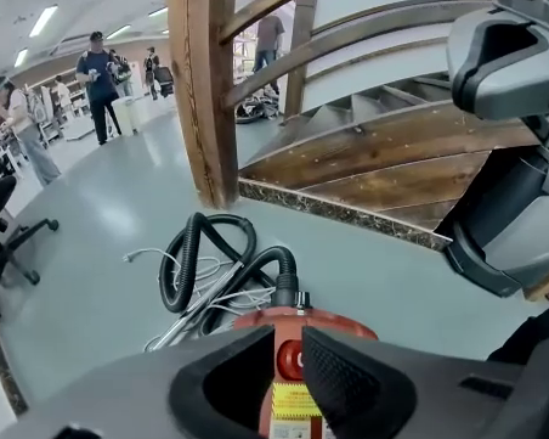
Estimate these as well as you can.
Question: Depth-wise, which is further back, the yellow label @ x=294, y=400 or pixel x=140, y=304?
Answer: pixel x=140, y=304

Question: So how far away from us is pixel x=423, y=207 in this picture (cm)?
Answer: 66.0 centimeters

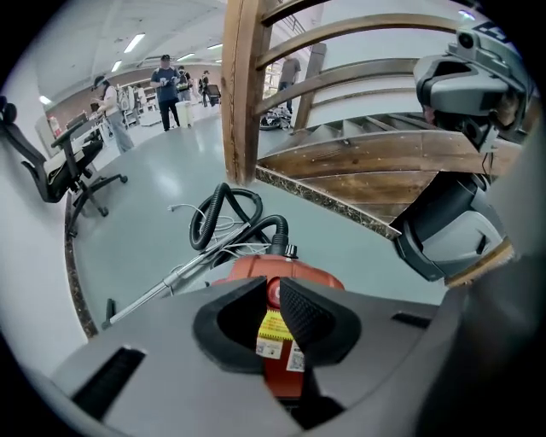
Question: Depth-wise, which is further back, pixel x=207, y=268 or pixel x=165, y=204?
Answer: pixel x=165, y=204

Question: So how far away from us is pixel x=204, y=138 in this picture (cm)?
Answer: 133.7 centimeters

